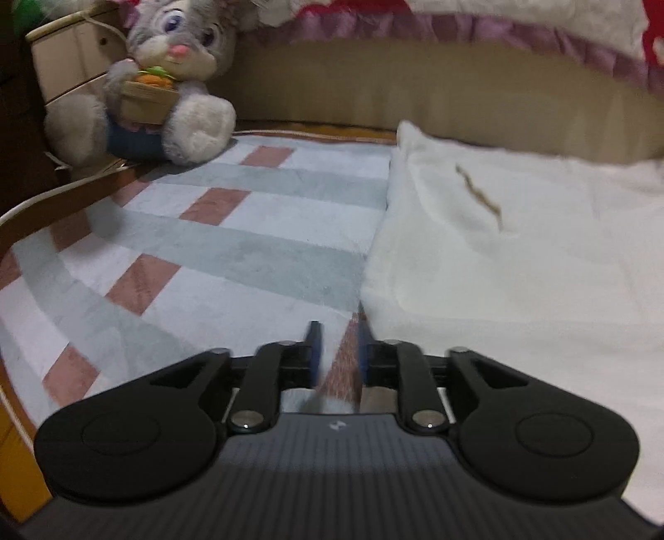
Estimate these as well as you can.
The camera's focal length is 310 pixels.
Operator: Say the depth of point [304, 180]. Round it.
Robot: It's 15 inches away.
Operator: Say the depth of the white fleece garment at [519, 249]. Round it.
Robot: It's 10 inches away.
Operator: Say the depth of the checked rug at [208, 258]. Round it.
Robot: It's 11 inches away.
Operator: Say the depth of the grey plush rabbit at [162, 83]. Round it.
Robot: It's 14 inches away.
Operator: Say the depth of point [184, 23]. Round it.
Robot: It's 14 inches away.
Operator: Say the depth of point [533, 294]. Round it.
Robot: It's 9 inches away.
